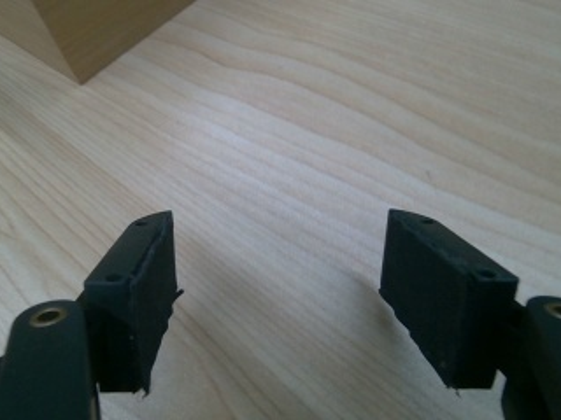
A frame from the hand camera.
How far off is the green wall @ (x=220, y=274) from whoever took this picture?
Not in view
Where in the image can you see the box?
(x=86, y=34)
